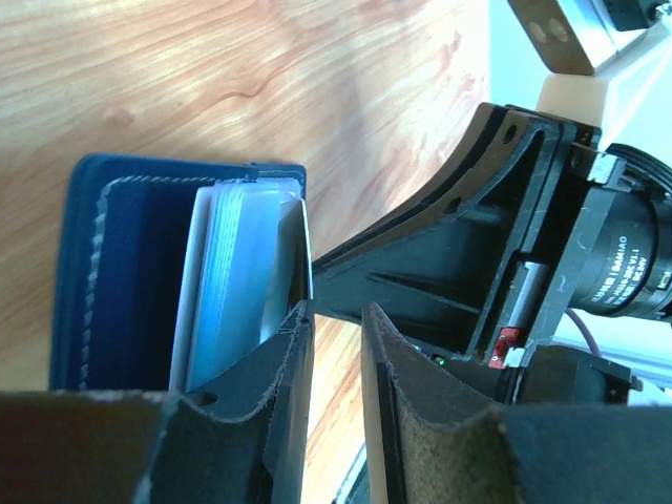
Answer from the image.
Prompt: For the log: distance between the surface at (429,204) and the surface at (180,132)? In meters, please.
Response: About 0.101 meters apart.

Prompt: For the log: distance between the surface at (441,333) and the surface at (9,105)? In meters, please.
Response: About 0.168 meters apart.

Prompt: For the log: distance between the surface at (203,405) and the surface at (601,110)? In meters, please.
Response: About 0.165 meters apart.

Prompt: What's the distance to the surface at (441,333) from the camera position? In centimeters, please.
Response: It's roughly 19.7 centimeters from the lens.

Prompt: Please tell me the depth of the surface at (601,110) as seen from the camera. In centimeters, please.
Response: 16.0 centimeters.

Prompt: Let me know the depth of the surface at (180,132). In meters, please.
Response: 0.152 meters, roughly.

